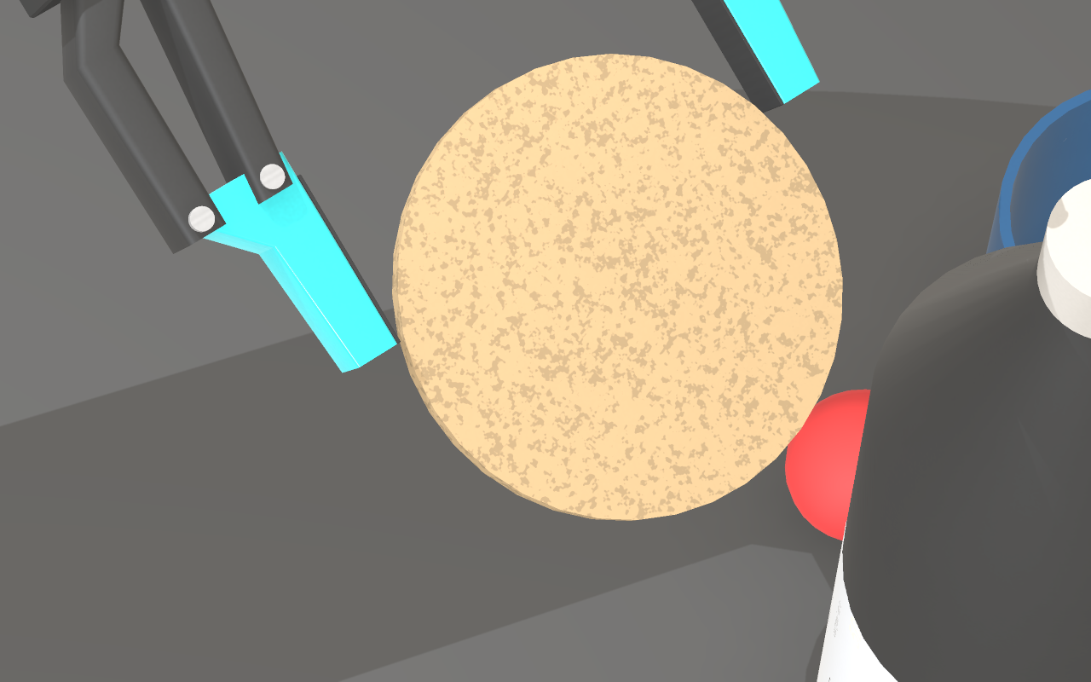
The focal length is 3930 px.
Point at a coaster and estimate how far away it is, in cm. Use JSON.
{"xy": [617, 287], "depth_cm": 72.6}
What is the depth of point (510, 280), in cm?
72.0
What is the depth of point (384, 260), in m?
1.14
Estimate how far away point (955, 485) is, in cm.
83.6
